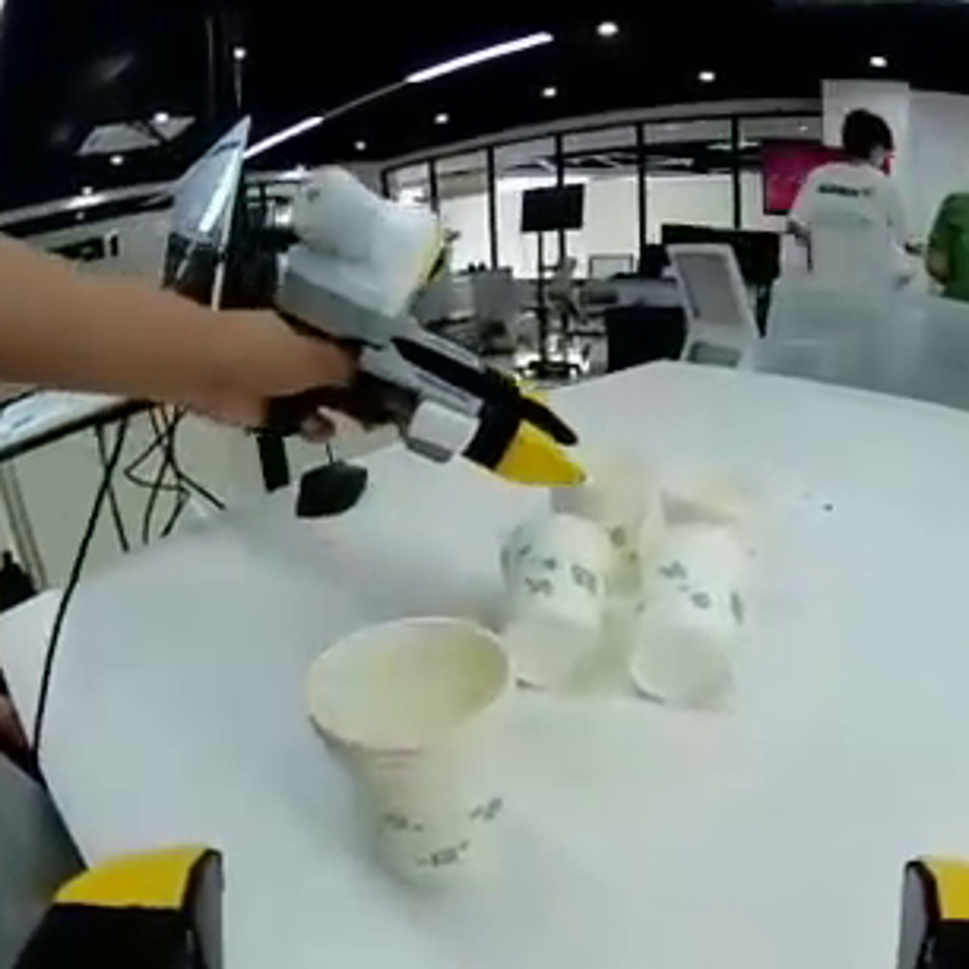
> Taking the computer mouse located at (334, 489) as the fixed target, in which direction, right or left, must the paper cup located at (691, 615) travel within the frame?
A. right
B. left
B.
> From the camera's viewpoint, does the computer mouse located at (334, 489) sit closer or farther than the paper cup located at (691, 615)?
A. closer
B. farther
B.
> From this view, does the paper cup located at (691, 615) appear narrower than 8 cm?
A. Yes
B. No
A.
